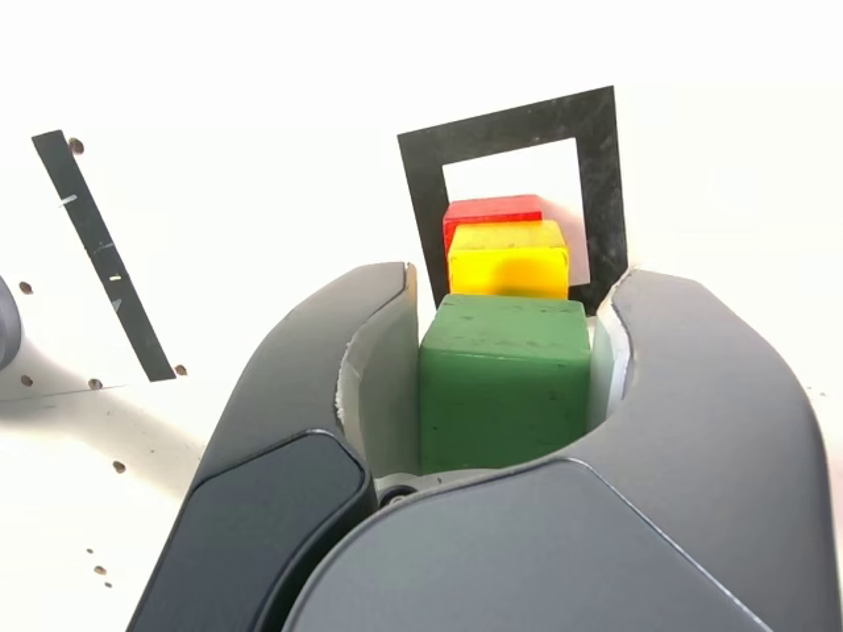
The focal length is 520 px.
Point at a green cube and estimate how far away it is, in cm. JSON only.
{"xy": [505, 378], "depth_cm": 11.2}
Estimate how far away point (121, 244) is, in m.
0.286
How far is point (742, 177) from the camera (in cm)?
22.7
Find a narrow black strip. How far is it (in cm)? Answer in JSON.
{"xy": [102, 258], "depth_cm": 29.2}
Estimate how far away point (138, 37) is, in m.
0.240
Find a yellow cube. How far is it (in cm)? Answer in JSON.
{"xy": [510, 261], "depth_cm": 17.7}
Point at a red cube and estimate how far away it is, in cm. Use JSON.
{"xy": [490, 208], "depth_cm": 22.3}
